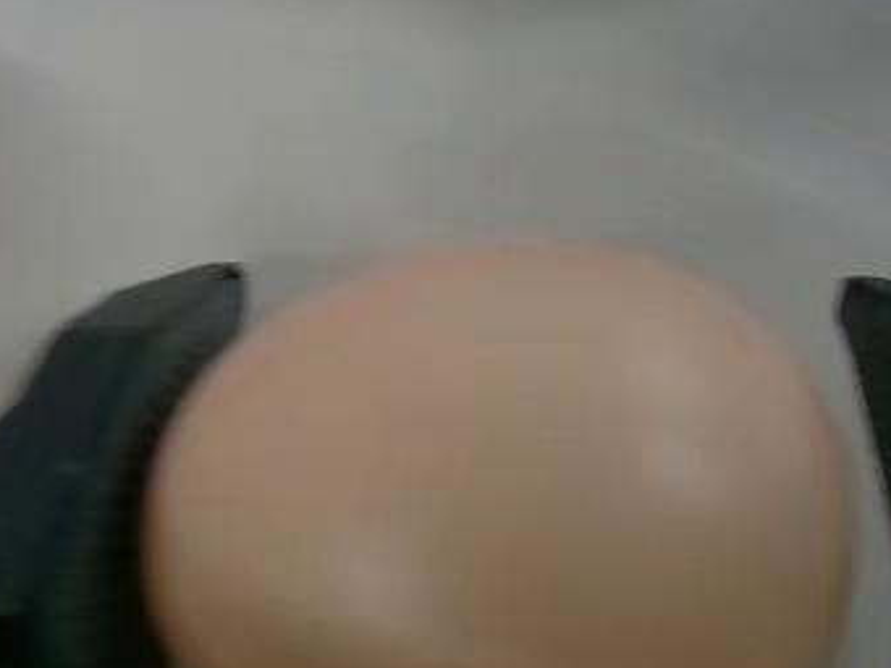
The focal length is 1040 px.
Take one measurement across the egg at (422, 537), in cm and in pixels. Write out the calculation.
Physical span: about 5.0 cm
Endpoints: (145, 537), (853, 537)
Span in pixels = 853 - 145 = 708 px
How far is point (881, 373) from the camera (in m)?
0.090
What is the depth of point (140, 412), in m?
0.072
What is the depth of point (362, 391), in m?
0.071
